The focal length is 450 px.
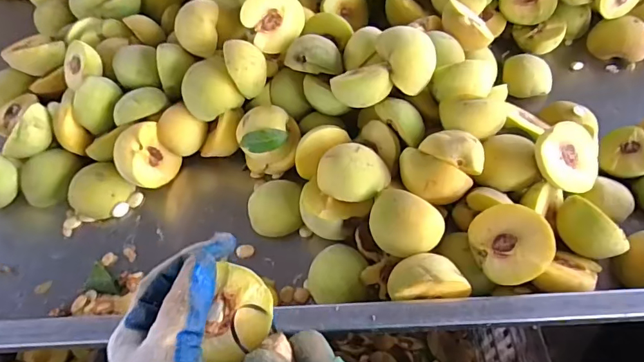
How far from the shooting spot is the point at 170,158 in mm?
477

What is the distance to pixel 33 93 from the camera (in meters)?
0.54

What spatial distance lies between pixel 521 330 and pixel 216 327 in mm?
382

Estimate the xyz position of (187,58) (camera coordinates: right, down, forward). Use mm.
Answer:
(-142, -131, 485)

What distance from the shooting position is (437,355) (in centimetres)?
68.1

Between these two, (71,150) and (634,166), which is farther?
(71,150)

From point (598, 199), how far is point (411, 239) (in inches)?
7.83

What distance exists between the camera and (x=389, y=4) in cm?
52.9

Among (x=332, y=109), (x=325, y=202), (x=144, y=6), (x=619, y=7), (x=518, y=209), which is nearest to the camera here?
(x=518, y=209)

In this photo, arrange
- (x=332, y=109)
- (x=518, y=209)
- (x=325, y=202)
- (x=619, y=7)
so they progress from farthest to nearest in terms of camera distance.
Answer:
(x=619, y=7) > (x=332, y=109) > (x=325, y=202) > (x=518, y=209)

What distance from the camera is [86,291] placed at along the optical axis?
422mm

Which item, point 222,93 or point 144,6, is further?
point 144,6

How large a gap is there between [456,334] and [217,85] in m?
0.54

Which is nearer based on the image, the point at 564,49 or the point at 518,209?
the point at 518,209

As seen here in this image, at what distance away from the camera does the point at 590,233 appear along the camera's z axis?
14.88 inches

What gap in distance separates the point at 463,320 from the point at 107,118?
1.317 ft

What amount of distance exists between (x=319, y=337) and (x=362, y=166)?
0.541 ft

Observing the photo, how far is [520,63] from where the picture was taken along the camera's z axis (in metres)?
0.50

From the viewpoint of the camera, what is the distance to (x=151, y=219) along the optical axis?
0.47 metres

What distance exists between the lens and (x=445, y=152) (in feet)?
1.25

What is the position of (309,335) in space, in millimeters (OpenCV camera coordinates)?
(-7, 95, 279)

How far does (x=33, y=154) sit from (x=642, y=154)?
61.2 cm

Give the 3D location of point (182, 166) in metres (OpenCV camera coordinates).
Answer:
(-0.151, -0.016, 0.500)
